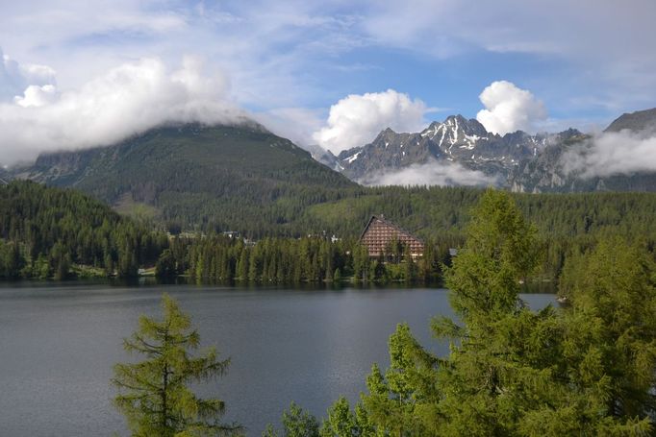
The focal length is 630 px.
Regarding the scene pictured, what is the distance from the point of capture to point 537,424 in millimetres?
17375

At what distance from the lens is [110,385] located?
6222cm

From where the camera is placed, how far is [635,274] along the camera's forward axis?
90.9 ft

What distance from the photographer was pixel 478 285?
64.3ft

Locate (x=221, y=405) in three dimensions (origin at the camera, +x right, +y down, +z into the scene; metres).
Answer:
(-4.01, 7.07, 23.69)

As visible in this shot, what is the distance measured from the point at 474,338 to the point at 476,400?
197 centimetres

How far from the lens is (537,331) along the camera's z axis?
18344mm

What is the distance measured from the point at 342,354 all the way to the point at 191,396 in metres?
55.4

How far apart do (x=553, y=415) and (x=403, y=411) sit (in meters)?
6.06

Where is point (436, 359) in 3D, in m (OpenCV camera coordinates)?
(3.50, 4.57, 20.33)

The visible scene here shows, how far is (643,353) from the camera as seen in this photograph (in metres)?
26.0

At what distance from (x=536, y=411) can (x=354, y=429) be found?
1761 cm

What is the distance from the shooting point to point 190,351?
64.6 m

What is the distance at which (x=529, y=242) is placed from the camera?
64.6 feet

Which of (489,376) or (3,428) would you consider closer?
(489,376)

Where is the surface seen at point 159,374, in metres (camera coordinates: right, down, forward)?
(-6.09, 5.62, 22.66)

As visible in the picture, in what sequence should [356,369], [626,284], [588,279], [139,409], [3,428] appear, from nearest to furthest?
1. [139,409]
2. [626,284]
3. [588,279]
4. [3,428]
5. [356,369]

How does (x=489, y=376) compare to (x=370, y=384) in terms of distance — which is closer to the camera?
(x=489, y=376)

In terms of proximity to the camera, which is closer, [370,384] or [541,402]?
[541,402]

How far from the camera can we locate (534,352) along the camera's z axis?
18.6 m

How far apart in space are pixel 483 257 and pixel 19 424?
46797mm

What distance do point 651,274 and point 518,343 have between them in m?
15.4

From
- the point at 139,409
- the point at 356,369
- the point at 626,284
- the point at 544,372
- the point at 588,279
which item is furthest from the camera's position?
the point at 356,369
